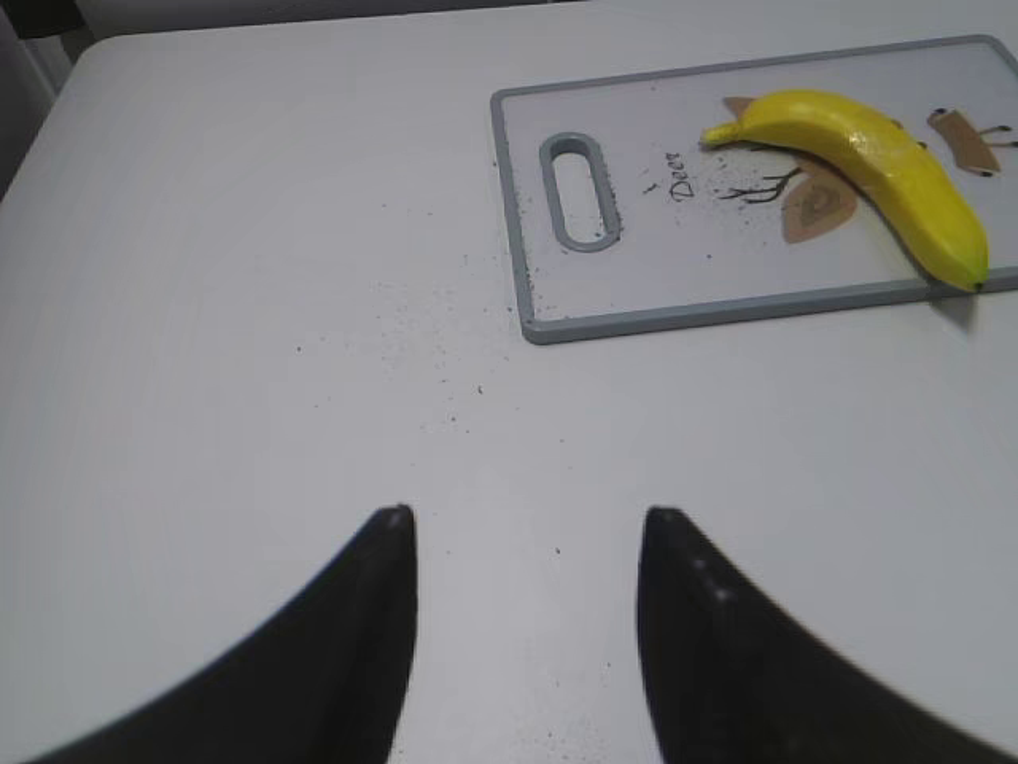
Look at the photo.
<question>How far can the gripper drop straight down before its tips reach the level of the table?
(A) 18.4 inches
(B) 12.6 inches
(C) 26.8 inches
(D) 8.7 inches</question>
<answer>D</answer>
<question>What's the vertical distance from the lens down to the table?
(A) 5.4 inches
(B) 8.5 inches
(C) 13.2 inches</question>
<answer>C</answer>
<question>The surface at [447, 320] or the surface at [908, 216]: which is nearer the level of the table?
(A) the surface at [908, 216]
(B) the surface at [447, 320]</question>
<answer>B</answer>
